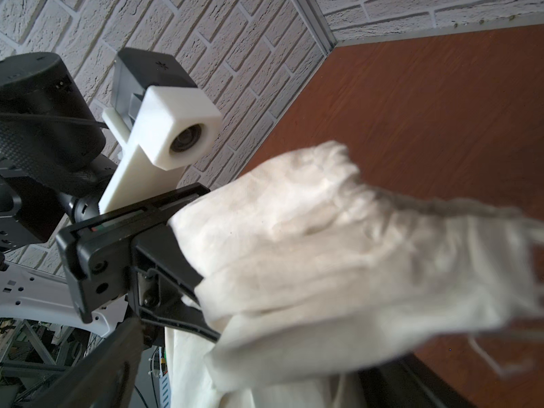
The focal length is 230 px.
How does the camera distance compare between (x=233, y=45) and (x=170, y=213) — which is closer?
(x=170, y=213)

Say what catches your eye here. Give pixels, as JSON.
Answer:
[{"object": "bag", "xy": [322, 254]}]

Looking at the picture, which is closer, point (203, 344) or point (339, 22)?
point (203, 344)

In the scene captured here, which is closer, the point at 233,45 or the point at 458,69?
the point at 458,69

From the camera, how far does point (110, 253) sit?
0.112m

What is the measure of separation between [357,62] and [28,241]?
65.0cm

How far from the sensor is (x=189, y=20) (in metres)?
0.530

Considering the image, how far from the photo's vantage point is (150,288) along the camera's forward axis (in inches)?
5.37

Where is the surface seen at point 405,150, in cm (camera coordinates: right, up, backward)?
(20.3, 7.8, -37.5)

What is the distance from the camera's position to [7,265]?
0.303m

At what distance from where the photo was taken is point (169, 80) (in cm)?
9.9

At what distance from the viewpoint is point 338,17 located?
24.15 inches

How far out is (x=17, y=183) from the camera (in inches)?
6.17

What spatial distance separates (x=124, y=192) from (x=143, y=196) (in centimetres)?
1.5

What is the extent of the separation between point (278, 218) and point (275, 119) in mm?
713

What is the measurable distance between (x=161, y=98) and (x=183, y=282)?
0.080 m

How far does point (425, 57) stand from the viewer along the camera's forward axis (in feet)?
1.419

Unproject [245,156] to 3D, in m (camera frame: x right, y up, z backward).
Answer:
(-0.090, 0.146, -0.746)
